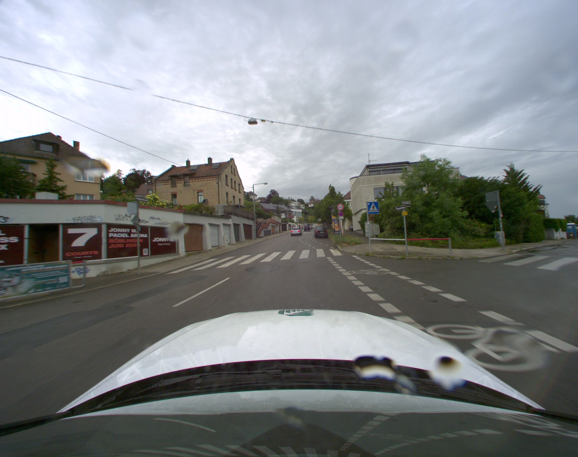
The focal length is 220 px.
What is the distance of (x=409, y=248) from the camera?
14.2m

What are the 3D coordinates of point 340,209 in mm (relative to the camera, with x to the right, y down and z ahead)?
(4262, -1556, 19512)

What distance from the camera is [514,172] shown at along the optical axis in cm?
3240

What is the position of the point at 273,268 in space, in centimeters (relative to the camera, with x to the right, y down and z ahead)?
(-82, 174, 919)

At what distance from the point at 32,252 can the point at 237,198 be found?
107 feet

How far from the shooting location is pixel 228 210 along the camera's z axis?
26127mm

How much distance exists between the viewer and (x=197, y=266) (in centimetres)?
1141

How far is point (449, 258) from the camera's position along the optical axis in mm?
10732

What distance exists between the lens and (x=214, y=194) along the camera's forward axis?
1374 inches

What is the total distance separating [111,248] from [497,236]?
82.5ft

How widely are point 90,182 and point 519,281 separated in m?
36.6

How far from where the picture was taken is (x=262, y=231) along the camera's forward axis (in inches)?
1521

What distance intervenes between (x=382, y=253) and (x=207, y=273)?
9542mm

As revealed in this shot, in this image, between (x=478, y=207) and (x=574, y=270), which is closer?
(x=574, y=270)

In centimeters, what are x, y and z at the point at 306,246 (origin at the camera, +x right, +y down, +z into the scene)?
(111, 166, 1844)

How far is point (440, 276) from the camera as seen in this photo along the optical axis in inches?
260

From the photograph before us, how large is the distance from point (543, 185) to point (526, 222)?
1946 cm

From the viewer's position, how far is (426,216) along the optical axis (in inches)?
660

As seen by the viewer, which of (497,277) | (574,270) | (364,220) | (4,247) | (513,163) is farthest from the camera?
(513,163)

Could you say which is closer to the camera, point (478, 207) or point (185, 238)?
point (185, 238)

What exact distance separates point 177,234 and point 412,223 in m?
17.7

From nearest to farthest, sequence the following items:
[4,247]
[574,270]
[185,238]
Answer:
[574,270]
[4,247]
[185,238]

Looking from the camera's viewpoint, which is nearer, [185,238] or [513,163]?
[185,238]
